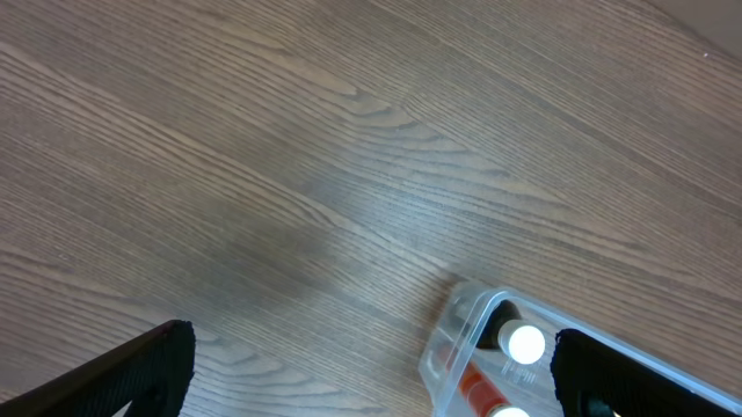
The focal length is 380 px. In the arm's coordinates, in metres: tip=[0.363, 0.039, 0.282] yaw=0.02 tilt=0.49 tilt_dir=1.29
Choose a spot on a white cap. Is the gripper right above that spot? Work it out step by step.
White cap: at (522, 341)
Going straight down, the gripper lands at: (326, 246)
Error right in the picture ≈ 0.144 m
Error up in the picture ≈ -0.063 m
Picture right, in the arm's axes = (cos(yaw), sin(yaw)) = (cos(0.02), sin(0.02)) = (1.000, 0.020)
Picture up, in the arm's axes = (-sin(yaw), cos(yaw)) = (-0.020, 1.000)
Move = error right · picture right + error up · picture up = 0.144 · (1.000, 0.020) + (-0.063) · (-0.020, 1.000) = (0.145, -0.060) m
New position = tip + move = (0.363, 0.039) + (0.145, -0.060) = (0.508, -0.021) m
Distance to move = √(0.145² + (-0.060)²) = 0.157 m
Lined up (within 0.02 m)? 0.157 ≥ 0.02, so no
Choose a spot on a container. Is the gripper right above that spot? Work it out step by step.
Container: at (524, 381)
Going straight down, the gripper lands at: (326, 246)
Error right in the picture ≈ 0.216 m
Error up in the picture ≈ -0.148 m
Picture right, in the arm's axes = (cos(yaw), sin(yaw)) = (cos(0.02), sin(0.02)) = (1.000, 0.020)
Picture up, in the arm's axes = (-sin(yaw), cos(yaw)) = (-0.020, 1.000)
Move = error right · picture right + error up · picture up = 0.216 · (1.000, 0.020) + (-0.148) · (-0.020, 1.000) = (0.219, -0.144) m
New position = tip + move = (0.363, 0.039) + (0.219, -0.144) = (0.582, -0.105) m
Distance to move = √(0.219² + (-0.144)²) = 0.262 m
Lined up (within 0.02 m)? 0.262 ≥ 0.02, so no
